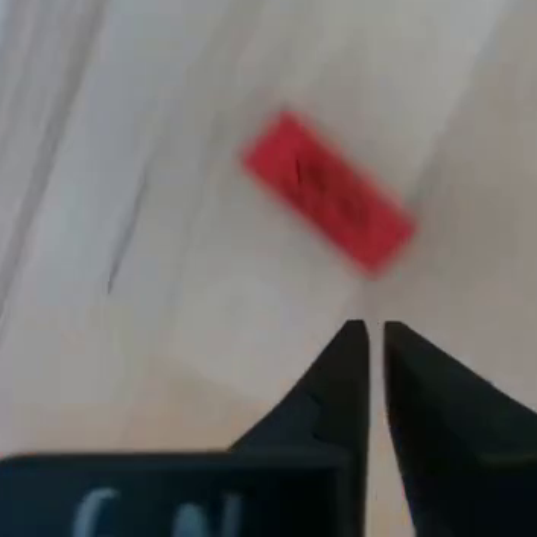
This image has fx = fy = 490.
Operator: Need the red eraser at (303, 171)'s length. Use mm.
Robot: 48
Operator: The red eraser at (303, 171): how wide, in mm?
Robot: 18
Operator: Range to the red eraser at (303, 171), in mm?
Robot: 135
